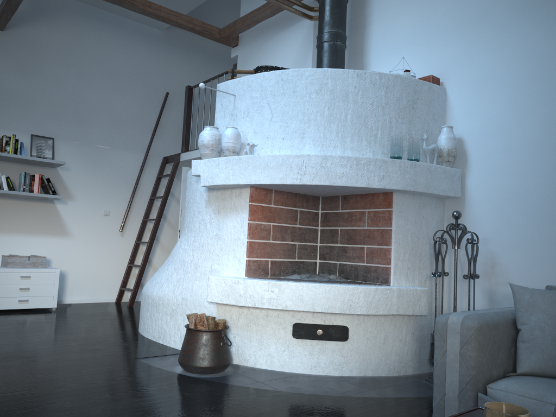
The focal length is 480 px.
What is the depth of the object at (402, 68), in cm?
398.7
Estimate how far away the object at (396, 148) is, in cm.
363.2
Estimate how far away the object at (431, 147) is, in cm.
375.8
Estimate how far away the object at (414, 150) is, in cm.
369.5
